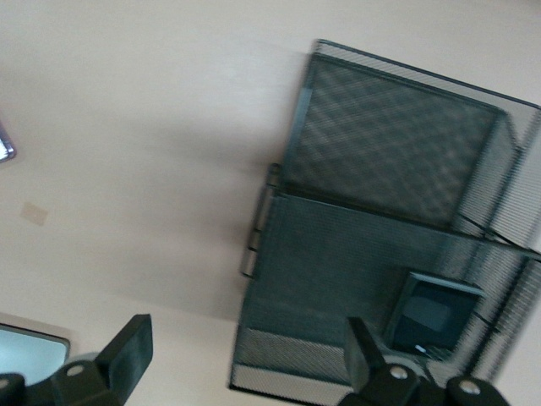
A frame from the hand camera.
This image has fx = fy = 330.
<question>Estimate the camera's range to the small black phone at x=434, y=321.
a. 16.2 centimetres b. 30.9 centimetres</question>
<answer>b. 30.9 centimetres</answer>
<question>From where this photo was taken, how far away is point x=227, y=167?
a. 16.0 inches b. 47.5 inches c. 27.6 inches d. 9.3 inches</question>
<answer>a. 16.0 inches</answer>
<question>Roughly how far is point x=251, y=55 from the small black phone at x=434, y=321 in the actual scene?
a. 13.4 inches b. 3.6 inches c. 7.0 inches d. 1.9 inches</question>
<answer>a. 13.4 inches</answer>
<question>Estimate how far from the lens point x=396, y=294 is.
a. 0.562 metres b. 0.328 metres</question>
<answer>b. 0.328 metres</answer>
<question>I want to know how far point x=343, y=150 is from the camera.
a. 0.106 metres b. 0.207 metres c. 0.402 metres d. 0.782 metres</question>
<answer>c. 0.402 metres</answer>
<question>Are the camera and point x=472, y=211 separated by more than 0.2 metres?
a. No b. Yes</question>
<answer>b. Yes</answer>
